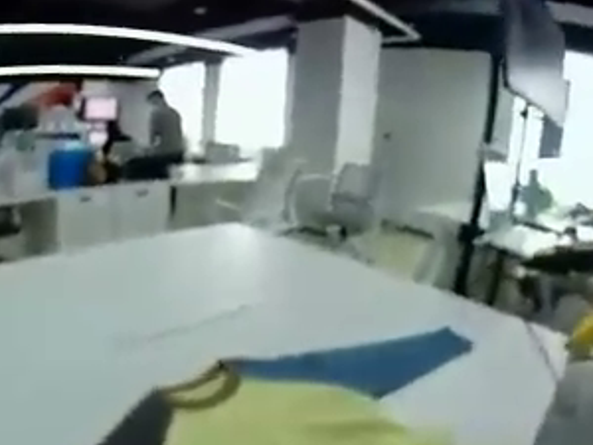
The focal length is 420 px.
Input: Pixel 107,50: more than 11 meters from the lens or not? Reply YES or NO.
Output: NO
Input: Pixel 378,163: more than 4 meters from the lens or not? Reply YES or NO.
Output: YES
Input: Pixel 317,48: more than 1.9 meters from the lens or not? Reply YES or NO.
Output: YES
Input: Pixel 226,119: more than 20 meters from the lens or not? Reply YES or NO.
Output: NO
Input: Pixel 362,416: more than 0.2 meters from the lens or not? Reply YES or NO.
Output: YES
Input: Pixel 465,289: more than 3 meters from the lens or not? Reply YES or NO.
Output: NO
